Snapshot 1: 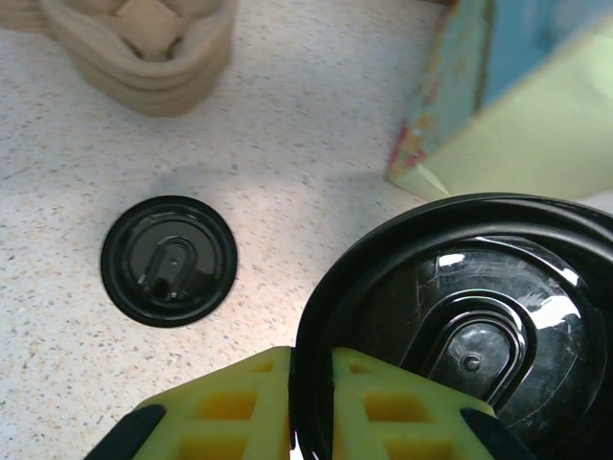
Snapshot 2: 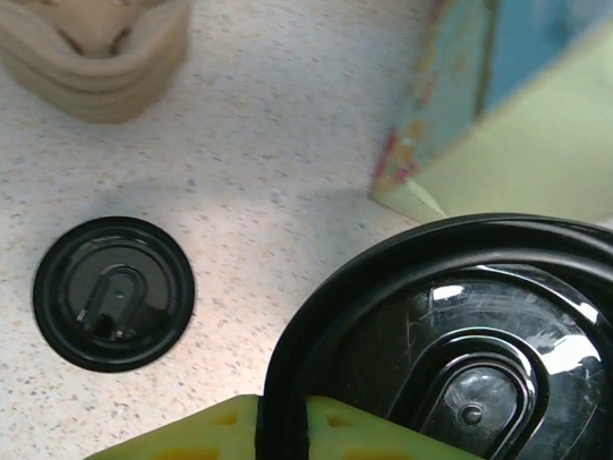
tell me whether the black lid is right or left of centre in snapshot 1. left
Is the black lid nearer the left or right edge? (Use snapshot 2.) left
